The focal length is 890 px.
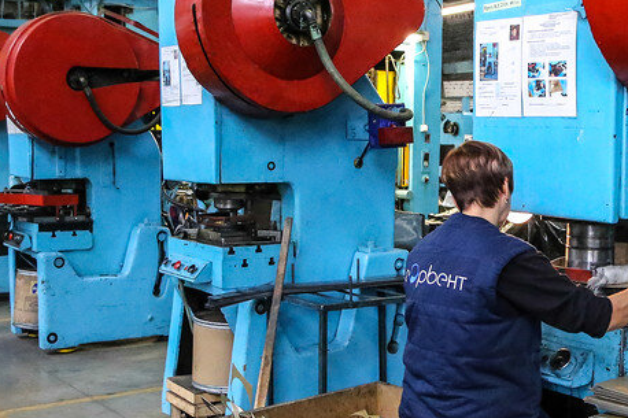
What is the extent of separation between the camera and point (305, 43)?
3917 millimetres

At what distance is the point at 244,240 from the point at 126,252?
2651 mm

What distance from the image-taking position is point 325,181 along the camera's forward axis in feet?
14.8

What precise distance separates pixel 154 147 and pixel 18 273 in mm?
1317

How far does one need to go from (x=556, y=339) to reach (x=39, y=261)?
4.60 meters

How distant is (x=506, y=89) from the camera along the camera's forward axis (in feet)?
8.69

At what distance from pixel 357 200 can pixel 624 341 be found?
2.37 m

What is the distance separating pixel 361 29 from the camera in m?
4.15

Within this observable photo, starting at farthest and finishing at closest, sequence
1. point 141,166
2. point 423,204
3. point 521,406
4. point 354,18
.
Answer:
point 141,166
point 423,204
point 354,18
point 521,406

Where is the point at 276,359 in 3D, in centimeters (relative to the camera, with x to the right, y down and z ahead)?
(-17, 72, 429)

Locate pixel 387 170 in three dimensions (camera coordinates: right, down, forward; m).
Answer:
(0.40, -0.20, 4.73)

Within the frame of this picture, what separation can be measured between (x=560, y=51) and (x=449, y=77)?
42.8ft

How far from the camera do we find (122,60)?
621 cm

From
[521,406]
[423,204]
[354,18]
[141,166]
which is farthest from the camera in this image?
[141,166]

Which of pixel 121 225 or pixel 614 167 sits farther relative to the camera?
pixel 121 225

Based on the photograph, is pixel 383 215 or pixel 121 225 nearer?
pixel 383 215

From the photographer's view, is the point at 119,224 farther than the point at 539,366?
Yes

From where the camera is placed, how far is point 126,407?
513 centimetres

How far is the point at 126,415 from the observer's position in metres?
4.97

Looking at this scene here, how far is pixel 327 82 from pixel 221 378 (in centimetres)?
150

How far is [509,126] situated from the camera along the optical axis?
104 inches

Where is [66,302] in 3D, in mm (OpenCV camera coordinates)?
(-1687, 645, 6428)

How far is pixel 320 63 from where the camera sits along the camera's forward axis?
4062 millimetres
